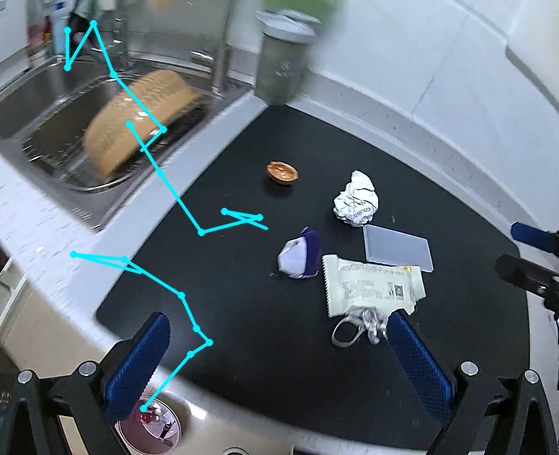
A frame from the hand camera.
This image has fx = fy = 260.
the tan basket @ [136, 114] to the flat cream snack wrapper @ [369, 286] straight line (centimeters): 33
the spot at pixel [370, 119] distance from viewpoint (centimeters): 48
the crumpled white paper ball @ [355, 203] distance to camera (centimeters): 29
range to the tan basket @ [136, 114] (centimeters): 27
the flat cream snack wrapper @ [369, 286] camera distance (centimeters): 24
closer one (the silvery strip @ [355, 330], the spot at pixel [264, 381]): spot at pixel [264, 381]
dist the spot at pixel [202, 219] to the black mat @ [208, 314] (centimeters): 10
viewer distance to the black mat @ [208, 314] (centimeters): 22
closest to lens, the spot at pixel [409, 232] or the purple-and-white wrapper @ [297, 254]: purple-and-white wrapper @ [297, 254]
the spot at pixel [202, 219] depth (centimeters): 27
